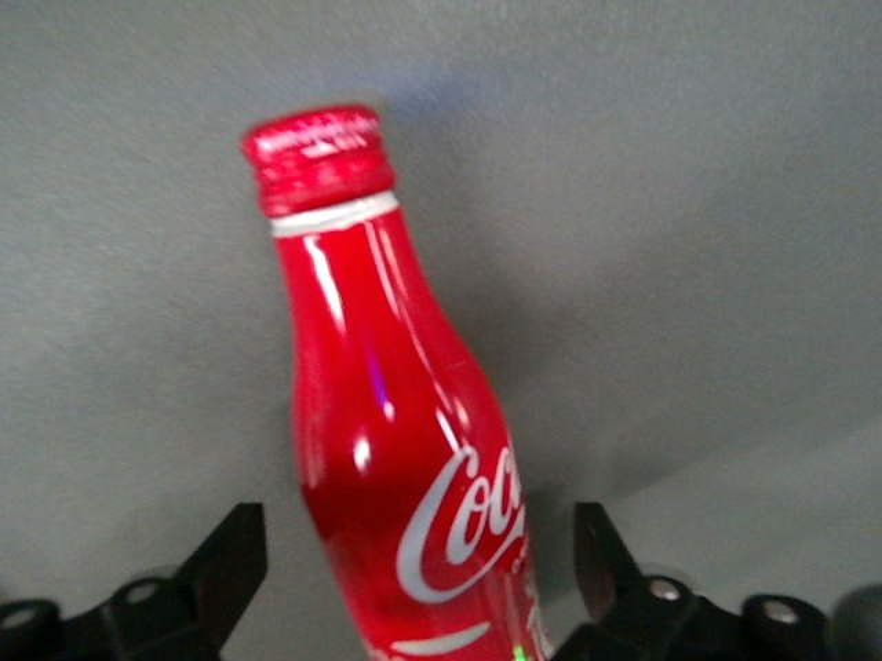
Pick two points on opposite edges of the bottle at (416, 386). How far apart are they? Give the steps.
Physical size: about 4.6 cm
Endpoints: (293, 408), (484, 375)
Size in pixels = sqrt((484 - 293)^2 + (408 - 375)^2) = 194 px
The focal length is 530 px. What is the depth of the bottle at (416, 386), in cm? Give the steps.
Depth = focal length * physical size / size in pixels = 530 * 4.6 / 194 = 12.6 cm
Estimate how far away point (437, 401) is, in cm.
11.7
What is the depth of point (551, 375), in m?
0.151
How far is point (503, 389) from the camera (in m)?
0.151
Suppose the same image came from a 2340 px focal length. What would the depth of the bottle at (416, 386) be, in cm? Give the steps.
Depth = focal length * physical size / size in pixels = 2340 * 4.6 / 194 = 55.5 cm
